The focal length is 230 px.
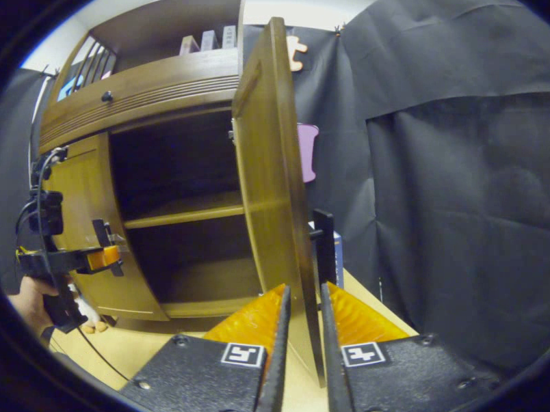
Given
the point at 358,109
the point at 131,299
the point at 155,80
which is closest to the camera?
the point at 155,80

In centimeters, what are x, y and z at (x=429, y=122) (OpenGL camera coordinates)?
(49.1, 31.0, -53.2)

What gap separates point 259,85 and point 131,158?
0.72 m

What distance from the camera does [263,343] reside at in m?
0.08

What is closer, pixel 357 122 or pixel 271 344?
pixel 271 344

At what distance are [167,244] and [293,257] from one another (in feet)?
2.62

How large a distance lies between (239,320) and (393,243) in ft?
3.39

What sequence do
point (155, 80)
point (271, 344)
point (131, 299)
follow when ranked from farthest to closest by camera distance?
point (131, 299)
point (155, 80)
point (271, 344)

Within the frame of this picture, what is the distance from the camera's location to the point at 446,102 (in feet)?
1.41

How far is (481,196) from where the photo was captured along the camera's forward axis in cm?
40.8

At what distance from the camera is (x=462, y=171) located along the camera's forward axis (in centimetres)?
46.0

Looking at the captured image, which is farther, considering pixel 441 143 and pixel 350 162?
pixel 350 162

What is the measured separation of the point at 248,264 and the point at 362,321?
73.0 centimetres

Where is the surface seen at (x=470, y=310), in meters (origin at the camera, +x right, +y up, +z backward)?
(0.675, -0.443, -0.453)

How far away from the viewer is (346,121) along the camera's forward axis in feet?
3.27

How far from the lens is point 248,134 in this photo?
237mm

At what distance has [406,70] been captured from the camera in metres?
0.53

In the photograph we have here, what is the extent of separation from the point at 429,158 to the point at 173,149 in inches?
34.39

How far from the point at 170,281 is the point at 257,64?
0.75m

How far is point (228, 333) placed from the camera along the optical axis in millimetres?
86

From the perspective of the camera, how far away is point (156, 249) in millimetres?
784

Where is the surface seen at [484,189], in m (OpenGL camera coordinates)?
(0.571, 0.047, -0.394)

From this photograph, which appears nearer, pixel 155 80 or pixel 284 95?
pixel 284 95
